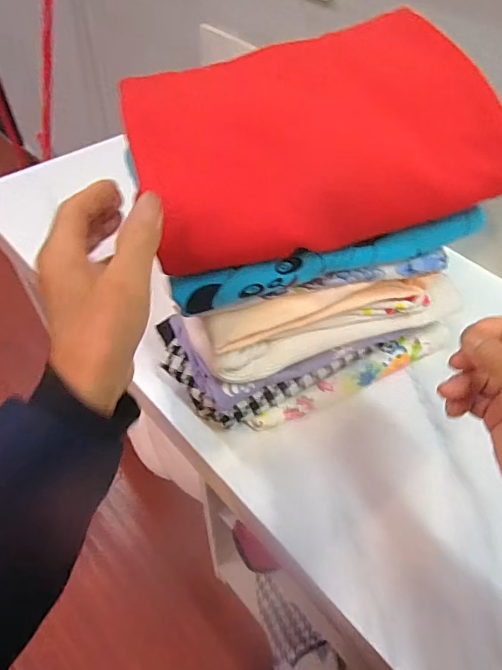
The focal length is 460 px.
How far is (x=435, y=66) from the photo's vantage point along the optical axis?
35.4cm

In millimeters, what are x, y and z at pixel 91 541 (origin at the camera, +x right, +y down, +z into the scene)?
(-391, 508, 1122)

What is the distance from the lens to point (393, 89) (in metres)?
0.356

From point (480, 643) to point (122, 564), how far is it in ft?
3.063

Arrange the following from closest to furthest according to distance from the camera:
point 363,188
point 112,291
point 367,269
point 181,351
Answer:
point 112,291 → point 363,188 → point 367,269 → point 181,351

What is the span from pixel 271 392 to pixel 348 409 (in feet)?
0.305

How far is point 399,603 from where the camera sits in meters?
0.389

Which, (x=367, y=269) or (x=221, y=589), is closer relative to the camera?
(x=367, y=269)

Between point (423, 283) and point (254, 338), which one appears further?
point (423, 283)

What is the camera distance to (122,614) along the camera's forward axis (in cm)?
101.4

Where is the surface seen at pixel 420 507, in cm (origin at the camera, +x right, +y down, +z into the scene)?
(16.7, 16.9, 44.0)

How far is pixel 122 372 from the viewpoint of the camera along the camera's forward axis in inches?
10.87

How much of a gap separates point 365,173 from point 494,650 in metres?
0.393

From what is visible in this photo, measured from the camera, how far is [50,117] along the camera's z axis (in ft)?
3.985

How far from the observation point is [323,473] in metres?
0.456

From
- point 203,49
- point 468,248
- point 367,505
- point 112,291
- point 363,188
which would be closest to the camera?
point 112,291

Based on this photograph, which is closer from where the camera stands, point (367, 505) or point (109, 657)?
point (367, 505)

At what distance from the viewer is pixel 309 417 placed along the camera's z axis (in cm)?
48.9

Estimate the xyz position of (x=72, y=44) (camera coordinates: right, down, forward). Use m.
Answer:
(-0.431, -0.701, 1.160)

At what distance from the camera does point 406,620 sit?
1.246 feet

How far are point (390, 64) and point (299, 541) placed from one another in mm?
408

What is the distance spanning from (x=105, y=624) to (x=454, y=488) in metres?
0.898

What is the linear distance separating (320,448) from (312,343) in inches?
4.34
